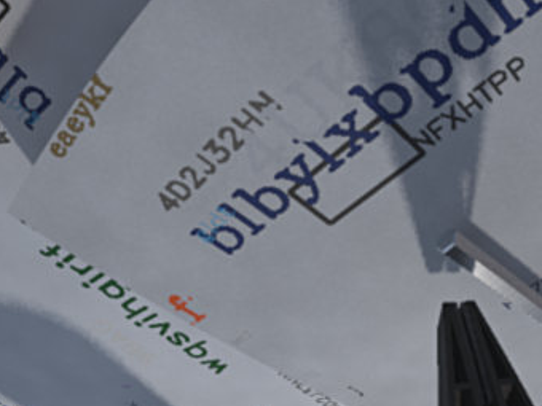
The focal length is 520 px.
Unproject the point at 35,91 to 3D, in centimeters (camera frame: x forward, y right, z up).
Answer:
(12.9, -6.3, 3.0)

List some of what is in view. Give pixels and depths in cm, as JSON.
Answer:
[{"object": "book", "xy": [400, 126], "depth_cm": 10.7}]

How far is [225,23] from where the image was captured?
0.10 m

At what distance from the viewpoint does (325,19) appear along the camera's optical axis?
3.70 inches

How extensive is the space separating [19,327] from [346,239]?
0.14 metres

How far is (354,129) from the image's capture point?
108mm

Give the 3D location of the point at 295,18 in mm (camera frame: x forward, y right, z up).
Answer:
(94, 4, 35)

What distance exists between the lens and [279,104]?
106 mm

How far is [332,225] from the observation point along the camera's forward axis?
0.12 metres

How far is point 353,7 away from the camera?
92 mm

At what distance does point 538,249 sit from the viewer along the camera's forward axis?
4.98 inches

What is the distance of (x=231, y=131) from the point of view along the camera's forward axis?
0.11 metres

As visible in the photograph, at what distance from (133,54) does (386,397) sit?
14.1 centimetres
